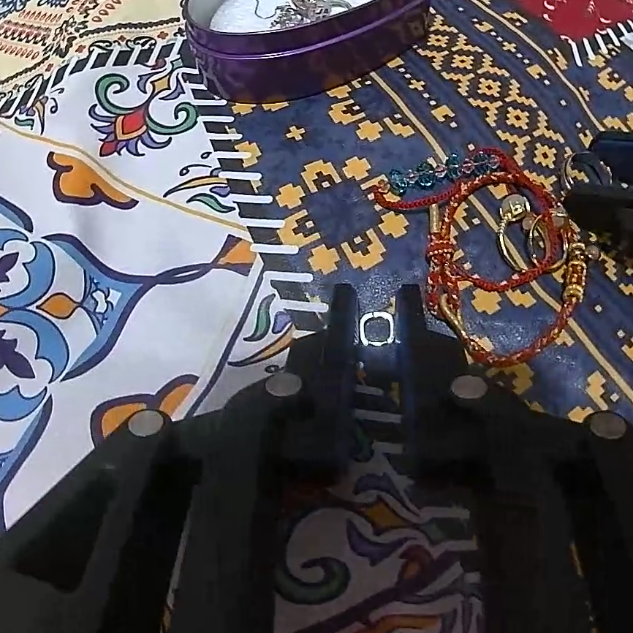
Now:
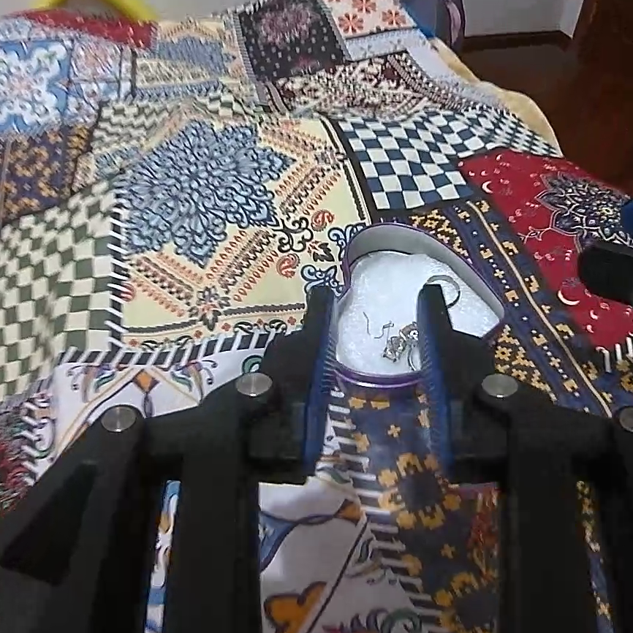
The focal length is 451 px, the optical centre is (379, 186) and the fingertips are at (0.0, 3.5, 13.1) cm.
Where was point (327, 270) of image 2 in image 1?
out of view
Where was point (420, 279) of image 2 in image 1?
out of view
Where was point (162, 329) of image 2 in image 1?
[13, 78]
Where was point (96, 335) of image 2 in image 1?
out of view
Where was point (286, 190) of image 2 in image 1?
out of view
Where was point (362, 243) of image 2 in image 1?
out of view
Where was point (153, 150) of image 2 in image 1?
out of view
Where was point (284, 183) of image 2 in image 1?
out of view
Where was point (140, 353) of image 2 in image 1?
out of view
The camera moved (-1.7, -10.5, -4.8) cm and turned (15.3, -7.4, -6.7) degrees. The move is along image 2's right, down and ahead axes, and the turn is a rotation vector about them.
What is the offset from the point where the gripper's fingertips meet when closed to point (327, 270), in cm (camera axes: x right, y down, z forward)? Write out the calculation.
Match in image 1: out of view, so can't triangulate
Depth by eye ~ 27.7 cm
Right of the camera = (x - centre x) * depth / focal length = (327 - 379) * 27.7 / 451 = -3.2 cm
Down from the camera = (y - centre y) * depth / focal length = (270 - 186) * 27.7 / 451 = 5.2 cm
From the fingertips = (right, down, depth) - fingertips = (-3.2, 5.2, 27.7) - (0.0, 3.5, 13.1) = (-3.2, 1.7, 14.6) cm
If I closed now, would that point be between the fingertips? no
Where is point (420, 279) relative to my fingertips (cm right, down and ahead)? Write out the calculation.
Match in image 1: out of view, so can't triangulate
Depth by eye ~ 25.8 cm
Right of the camera = (x - centre x) * depth / focal length = (420 - 379) * 25.8 / 451 = 2.3 cm
Down from the camera = (y - centre y) * depth / focal length = (279 - 186) * 25.8 / 451 = 5.3 cm
From the fingertips = (right, down, depth) - fingertips = (2.3, 5.3, 25.8) - (0.0, 3.5, 13.1) = (2.3, 1.8, 12.7) cm
If I closed now, would that point be between the fingertips? no
